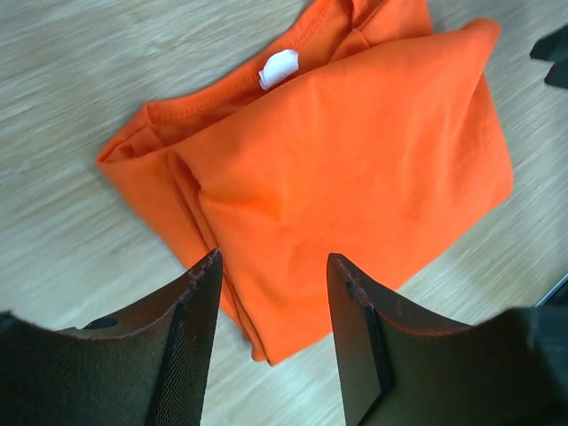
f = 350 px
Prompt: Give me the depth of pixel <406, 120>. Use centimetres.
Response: 22.4

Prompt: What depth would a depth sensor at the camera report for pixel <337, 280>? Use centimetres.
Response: 12.0

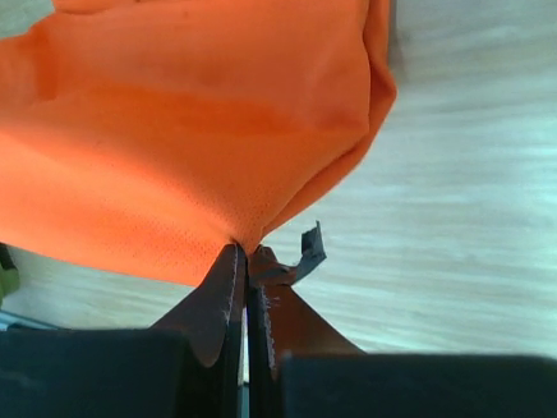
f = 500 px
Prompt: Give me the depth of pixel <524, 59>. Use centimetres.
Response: 20.6

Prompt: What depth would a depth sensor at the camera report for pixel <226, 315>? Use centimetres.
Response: 9.1

